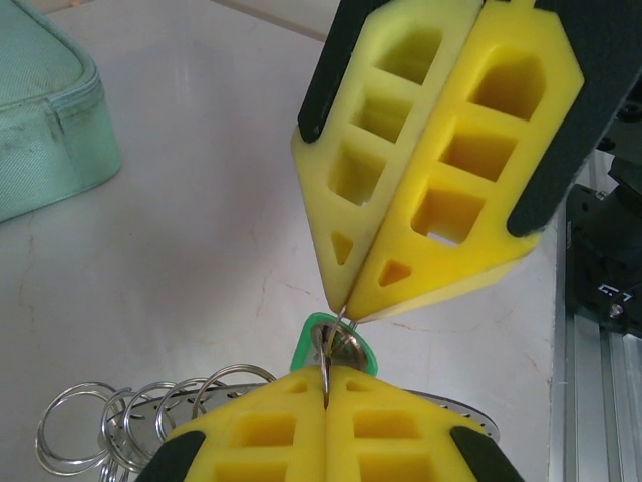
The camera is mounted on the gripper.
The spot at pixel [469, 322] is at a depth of 0.31 metres.
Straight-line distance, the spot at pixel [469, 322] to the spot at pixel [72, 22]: 0.62 metres.
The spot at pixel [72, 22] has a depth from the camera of 0.53 metres.
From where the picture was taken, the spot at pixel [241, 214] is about 0.35 metres away.
